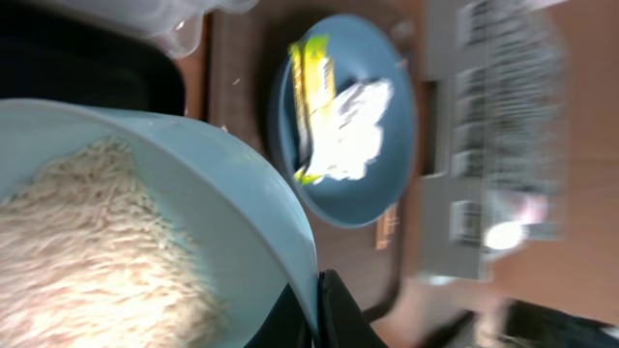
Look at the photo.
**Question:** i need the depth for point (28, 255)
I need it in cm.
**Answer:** 11.3cm

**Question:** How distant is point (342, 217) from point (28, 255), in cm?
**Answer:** 24.3cm

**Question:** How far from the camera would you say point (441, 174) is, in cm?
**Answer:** 46.7cm

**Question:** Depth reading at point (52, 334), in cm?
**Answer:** 11.2cm

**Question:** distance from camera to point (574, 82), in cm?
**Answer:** 80.3cm

